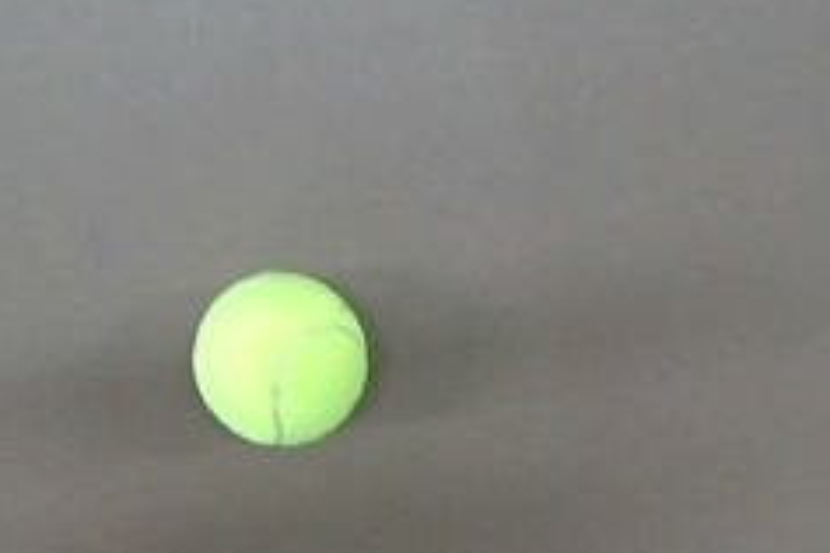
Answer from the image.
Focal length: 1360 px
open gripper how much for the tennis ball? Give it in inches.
2.5
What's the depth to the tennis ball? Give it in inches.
19.6
